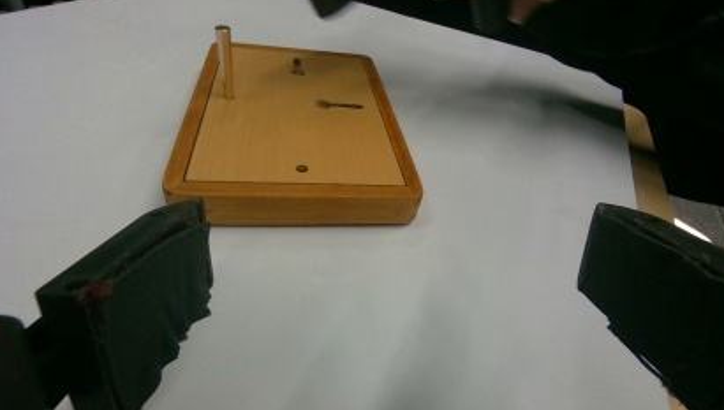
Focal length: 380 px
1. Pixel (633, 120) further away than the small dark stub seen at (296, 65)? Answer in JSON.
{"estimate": true}
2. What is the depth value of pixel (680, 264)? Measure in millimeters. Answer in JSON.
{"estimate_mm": 66}
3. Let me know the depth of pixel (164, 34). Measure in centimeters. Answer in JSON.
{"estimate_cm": 33.1}
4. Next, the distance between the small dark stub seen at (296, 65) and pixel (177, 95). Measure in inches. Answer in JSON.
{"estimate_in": 3.3}
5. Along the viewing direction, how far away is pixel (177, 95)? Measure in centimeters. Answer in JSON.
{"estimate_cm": 26.0}
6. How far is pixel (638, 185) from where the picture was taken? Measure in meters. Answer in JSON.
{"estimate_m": 0.268}
